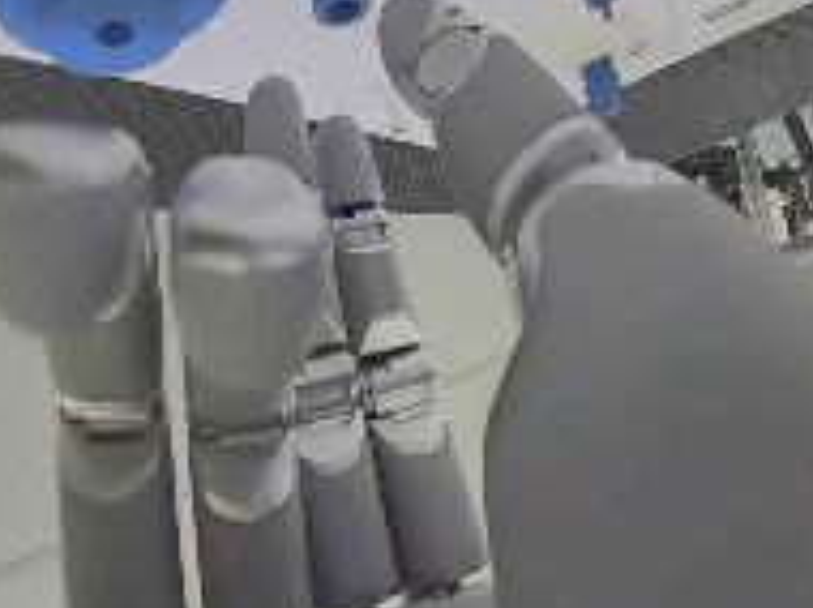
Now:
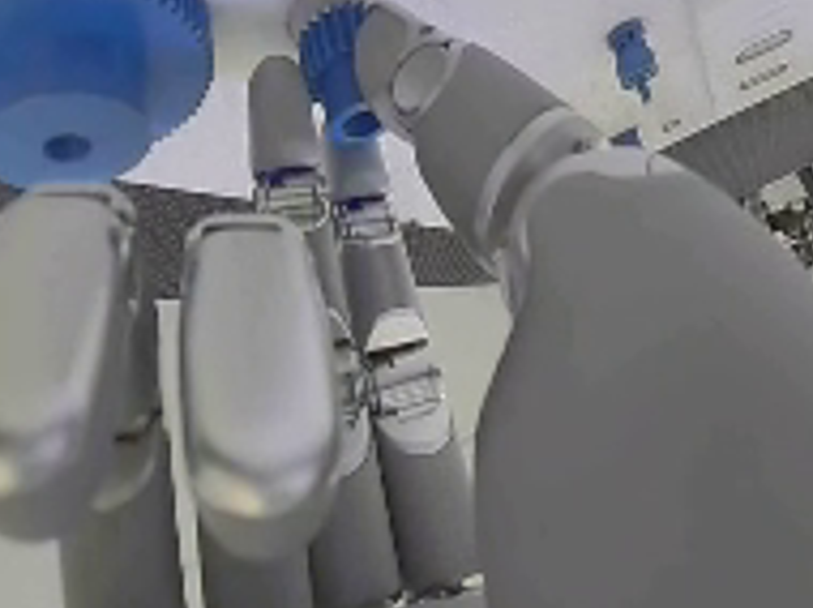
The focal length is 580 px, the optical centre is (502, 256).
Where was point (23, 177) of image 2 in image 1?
[75, 62]
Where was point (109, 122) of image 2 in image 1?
[149, 10]
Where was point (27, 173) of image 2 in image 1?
[79, 58]
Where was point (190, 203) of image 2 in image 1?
[209, 119]
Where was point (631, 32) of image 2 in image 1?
out of view
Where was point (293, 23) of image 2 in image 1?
out of view
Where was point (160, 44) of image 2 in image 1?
out of view
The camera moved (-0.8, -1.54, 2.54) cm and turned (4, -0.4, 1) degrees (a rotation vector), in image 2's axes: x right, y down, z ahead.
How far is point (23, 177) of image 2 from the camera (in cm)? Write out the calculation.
Match in image 1: (75, 62)
Lens distortion: too large to triangulate
Depth by eye ≈ 9.4 cm
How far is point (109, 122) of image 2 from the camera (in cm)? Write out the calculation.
Match in image 1: (149, 10)
Lens distortion: too large to triangulate
Depth by eye ≈ 9.2 cm
